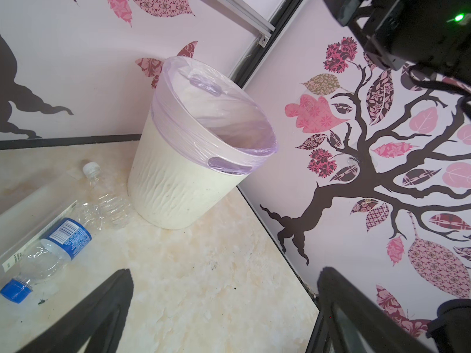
1. Moving the cream ribbed bin seen at 182,196 horizontally to reach the blue-capped bottle seen at 60,244: right or left?
left
2. Does a forward move of 0.5 m leave the gripper's fingertips short of the cream ribbed bin seen at 182,196?
no
3. Is 0.4 m forward too short, in the sense that the gripper's fingertips would stop short of the blue-capped bottle seen at 60,244?
no
